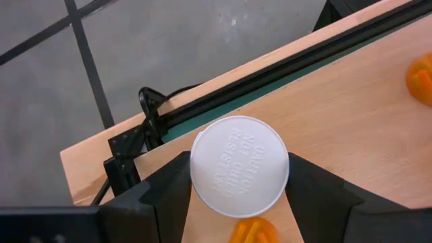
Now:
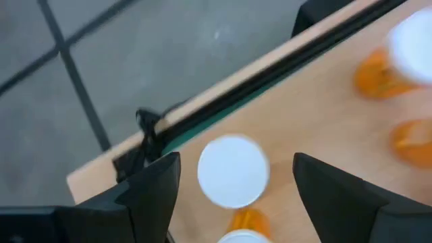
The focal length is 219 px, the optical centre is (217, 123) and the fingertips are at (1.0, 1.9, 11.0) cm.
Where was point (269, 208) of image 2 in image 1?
[280, 220]
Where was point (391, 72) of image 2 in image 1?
out of view
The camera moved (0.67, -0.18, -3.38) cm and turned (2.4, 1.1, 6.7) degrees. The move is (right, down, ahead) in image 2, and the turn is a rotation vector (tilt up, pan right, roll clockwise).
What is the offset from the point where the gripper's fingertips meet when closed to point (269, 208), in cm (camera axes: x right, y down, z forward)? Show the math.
Match in image 1: (280, 220)
Lens distortion: small
Without the rotation = (280, 220) rotated by (-2.4, -1.1, -6.7) degrees = (288, 223)
Disparity in x = 288 - 269 = 19 px
Pixels from centre = 288 - 217 = 71 px
Depth = (focal length × move right - pixels from centre × move ahead) / disparity = (219 × 0.67 - 71 × (-3.38)) / 19 = (146.73 - (-239.98)) / 19 = 386.71 / 19 = 20.4 cm
Right of the camera = (x - centre x) × depth / focal length = (269 - 217) × 20.4 / 219 = 4.8 cm
Down from the camera = (y - centre y) × depth / focal length = (208 - 123) × 20.4 / 219 = 7.9 cm
From the fingertips = (right, down, depth) - fingertips = (4.8, 7.9, 20.4) - (1.0, 1.9, 11.0) = (3.8, 6.0, 9.4) cm
Between the fingers? no
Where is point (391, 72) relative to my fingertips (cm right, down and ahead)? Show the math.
Match in image 1: out of view, so can't triangulate
Estimated depth ≈ 14.2 cm
Right of the camera = (x - centre x) × depth / focal length = (391 - 217) × 14.2 / 219 = 11.3 cm
Down from the camera = (y - centre y) × depth / focal length = (72 - 123) × 14.2 / 219 = -3.3 cm
From the fingertips = (right, down, depth) - fingertips = (11.3, -3.3, 14.2) - (1.0, 1.9, 11.0) = (10.3, -5.2, 3.2) cm
Between the fingers? no
